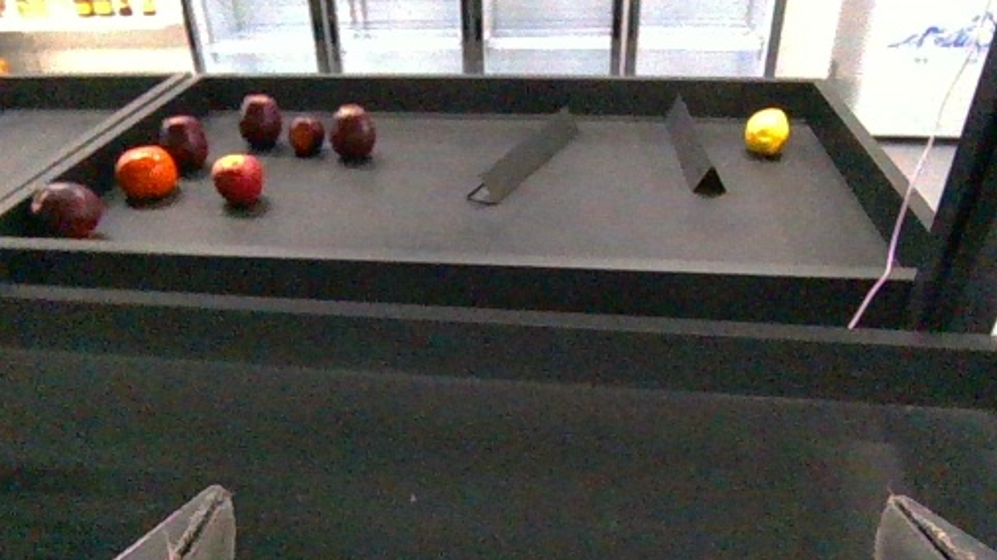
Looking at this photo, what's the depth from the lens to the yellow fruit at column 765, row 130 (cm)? 120 centimetres
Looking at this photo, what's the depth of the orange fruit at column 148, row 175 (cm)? 111 centimetres
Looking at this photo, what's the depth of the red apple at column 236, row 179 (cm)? 108 centimetres
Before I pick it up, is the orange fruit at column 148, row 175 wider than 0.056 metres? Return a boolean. true
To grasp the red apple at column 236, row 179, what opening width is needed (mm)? 69 millimetres
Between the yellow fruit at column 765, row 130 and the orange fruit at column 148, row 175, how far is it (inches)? 36 inches
